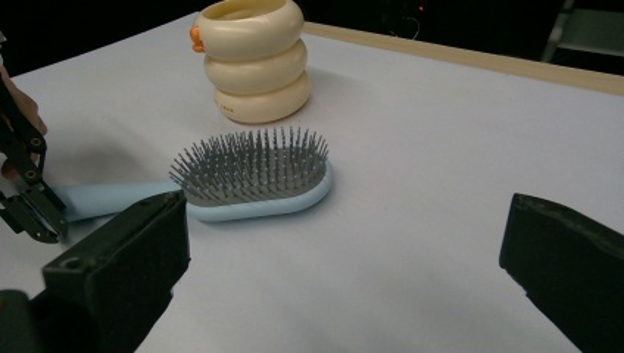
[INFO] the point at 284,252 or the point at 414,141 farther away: the point at 414,141
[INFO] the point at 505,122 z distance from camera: 28.8 cm
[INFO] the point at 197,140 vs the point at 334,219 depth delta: 9.1 cm
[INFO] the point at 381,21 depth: 143.3 cm
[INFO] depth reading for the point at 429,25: 155.3 cm
